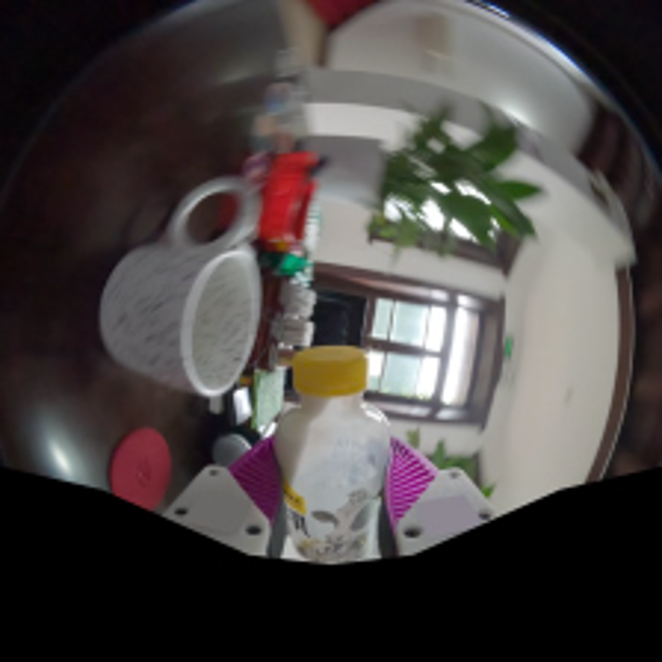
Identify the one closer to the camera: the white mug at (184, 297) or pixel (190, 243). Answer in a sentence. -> Of the white mug at (184, 297) and pixel (190, 243), nearest the camera position is the white mug at (184, 297).
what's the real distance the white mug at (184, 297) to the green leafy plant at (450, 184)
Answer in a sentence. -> distance from the white mug at (184, 297) to the green leafy plant at (450, 184) is roughly 0.46 meters
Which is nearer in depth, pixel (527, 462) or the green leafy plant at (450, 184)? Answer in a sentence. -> Comparing pixel (527, 462) and the green leafy plant at (450, 184), the smaller distance from the camera belongs to the green leafy plant at (450, 184).
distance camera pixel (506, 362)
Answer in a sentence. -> The camera sees pixel (506, 362) at a depth of 3.01 meters.
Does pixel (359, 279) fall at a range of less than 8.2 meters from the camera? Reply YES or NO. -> YES
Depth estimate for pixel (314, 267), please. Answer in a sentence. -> The distance from the camera to pixel (314, 267) comes out to 3.33 meters.
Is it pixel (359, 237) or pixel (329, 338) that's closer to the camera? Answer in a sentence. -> Comparing pixel (359, 237) and pixel (329, 338), the smaller distance from the camera belongs to pixel (329, 338).
